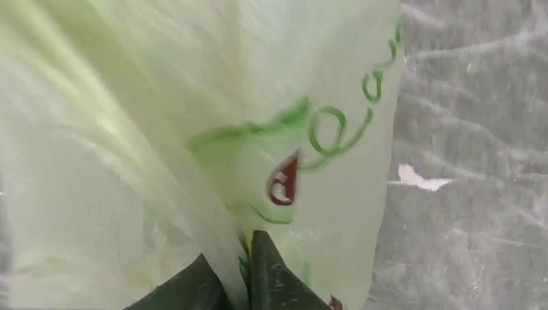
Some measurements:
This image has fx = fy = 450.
If I'm looking through this camera, how far away is pixel x=389, y=160? Report lengths in meters. Return JSON. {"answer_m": 0.284}
If I'm looking through this camera, how far away is pixel x=474, y=156? Report lengths in meters. Return JSON. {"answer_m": 0.281}
If I'm looking through this camera, how far away is pixel x=405, y=103? Report lengths in meters. Return JSON. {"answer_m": 0.287}
If I'm looking through this camera, how far away is pixel x=441, y=199? Report lengths in meters. Return JSON. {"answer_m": 0.281}
If I'm looking through this camera, how far away is pixel x=412, y=37? Report lengths in meters. Return JSON. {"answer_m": 0.289}
If I'm looking through this camera, how far away is pixel x=453, y=294? Report lengths in meters. Return JSON. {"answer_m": 0.276}
What's the distance to pixel x=187, y=287 from the camera position? Report lengths in meters. Return JSON. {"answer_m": 0.092}
Please give distance of pixel x=405, y=103 from pixel x=453, y=294. Report lengths in meters. Return JSON. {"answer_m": 0.123}
